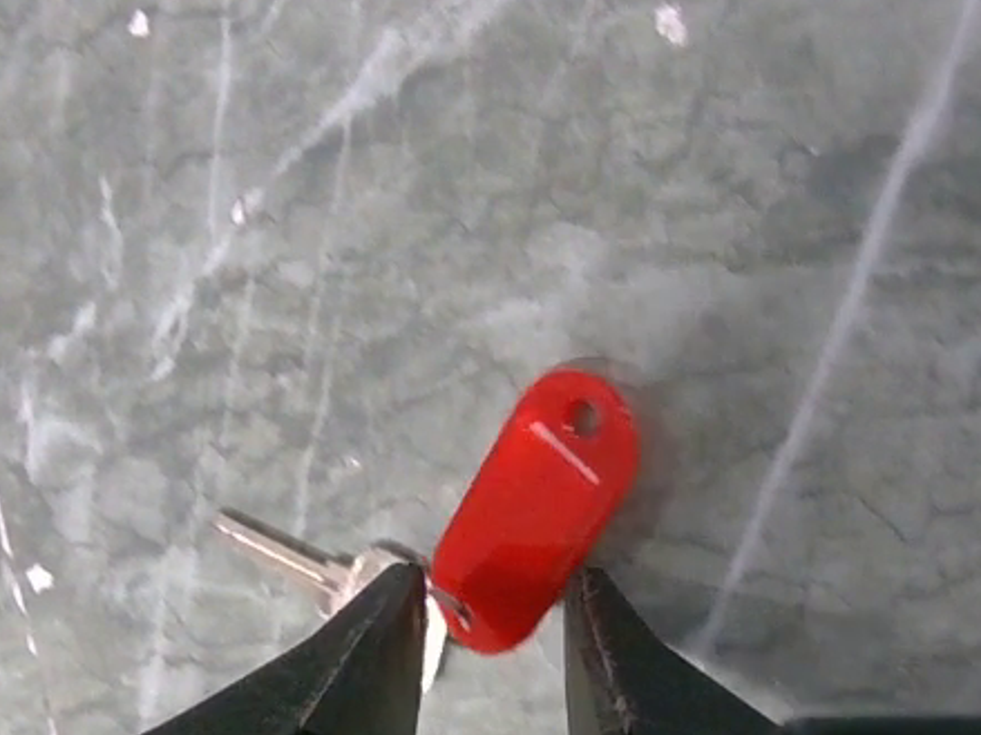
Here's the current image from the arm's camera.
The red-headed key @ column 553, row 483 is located 0.020m from the end effector's fingertips.
